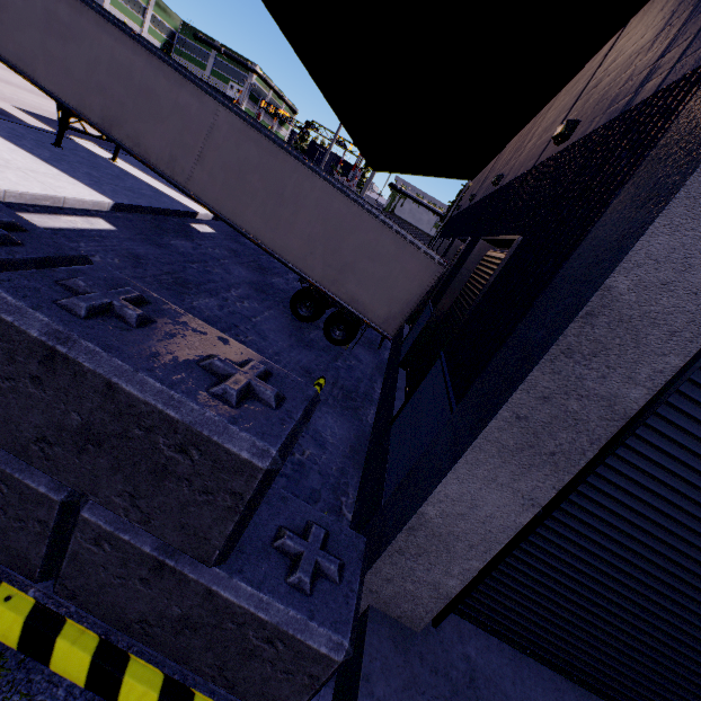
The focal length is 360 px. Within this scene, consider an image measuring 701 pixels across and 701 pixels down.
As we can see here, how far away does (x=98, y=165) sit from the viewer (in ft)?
38.9

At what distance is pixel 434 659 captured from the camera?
9.82 feet

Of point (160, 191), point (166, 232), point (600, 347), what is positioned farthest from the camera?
point (160, 191)

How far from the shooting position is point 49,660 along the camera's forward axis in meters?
2.18

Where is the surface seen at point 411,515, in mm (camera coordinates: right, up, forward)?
(485, -1297, 2820)

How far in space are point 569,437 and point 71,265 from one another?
144 inches

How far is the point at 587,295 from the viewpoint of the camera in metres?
2.18

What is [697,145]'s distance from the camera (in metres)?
1.97

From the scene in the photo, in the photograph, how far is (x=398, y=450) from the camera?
16.2 ft

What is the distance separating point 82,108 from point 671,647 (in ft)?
53.0

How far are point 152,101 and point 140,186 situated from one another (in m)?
2.90

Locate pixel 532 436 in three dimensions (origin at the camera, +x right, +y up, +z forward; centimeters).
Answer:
(124, -59, 244)

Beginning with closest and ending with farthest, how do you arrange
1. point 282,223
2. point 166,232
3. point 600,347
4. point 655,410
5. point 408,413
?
point 600,347
point 655,410
point 408,413
point 282,223
point 166,232

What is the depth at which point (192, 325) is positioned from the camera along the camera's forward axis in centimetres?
262

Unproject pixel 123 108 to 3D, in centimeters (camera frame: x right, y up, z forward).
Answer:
(-644, 688, 1038)

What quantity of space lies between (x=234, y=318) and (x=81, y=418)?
7365 millimetres

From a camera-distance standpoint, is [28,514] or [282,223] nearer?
[28,514]

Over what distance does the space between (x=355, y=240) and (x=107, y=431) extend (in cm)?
921

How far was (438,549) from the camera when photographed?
2840 millimetres

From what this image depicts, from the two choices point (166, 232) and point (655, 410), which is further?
point (166, 232)

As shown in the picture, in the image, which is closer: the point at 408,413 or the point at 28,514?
the point at 28,514

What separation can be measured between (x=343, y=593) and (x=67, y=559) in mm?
1854

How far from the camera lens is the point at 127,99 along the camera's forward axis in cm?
1028
